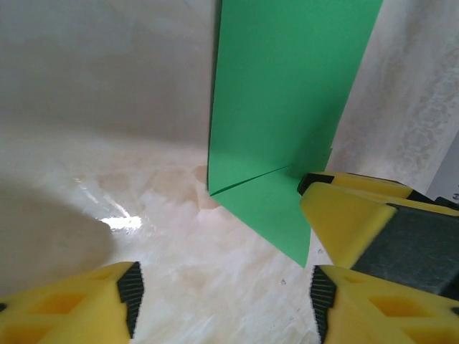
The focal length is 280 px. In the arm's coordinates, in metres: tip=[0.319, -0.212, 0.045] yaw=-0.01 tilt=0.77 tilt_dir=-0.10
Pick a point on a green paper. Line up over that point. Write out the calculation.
Green paper: pixel (290, 54)
Spot straight below the gripper: (172, 231)
Gap right in the image ≈ 0.064 m
Gap up in the image ≈ 0.062 m
Image right, in the arm's axes = (cos(yaw), sin(yaw)) = (cos(-0.01), sin(-0.01)) = (1.000, -0.010)
Image up, in the arm's axes = (-sin(yaw), cos(yaw)) = (0.010, 1.000)
Move = gap right * image right + gap up * image up = 0.064 * (1.000, -0.010) + 0.062 * (0.010, 1.000) = (0.065, 0.061) m
Target = tip + move = (0.319, -0.212) + (0.065, 0.061) = (0.384, -0.151) m
Distance to move = sqrt(0.065^2 + 0.061^2) = 0.089 m
Lined up already (within 0.02 m)? 0.089 >= 0.02, so no
